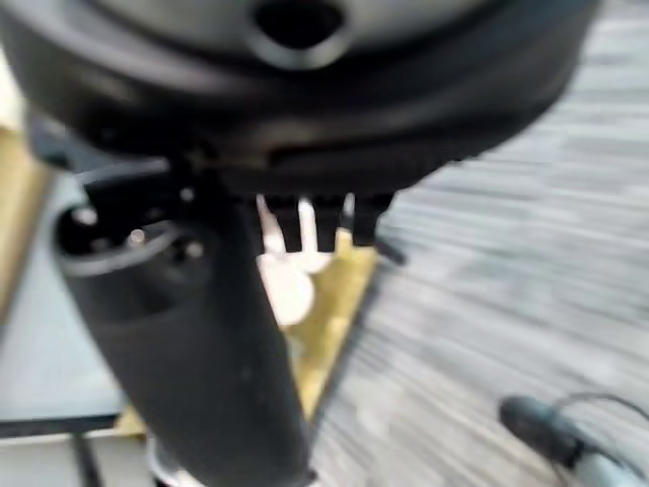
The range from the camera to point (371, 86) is 5 centimetres.
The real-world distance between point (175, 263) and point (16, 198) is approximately 50 centimetres.
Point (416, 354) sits 63 centimetres from the camera.
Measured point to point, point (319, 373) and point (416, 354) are 20 centimetres apart.
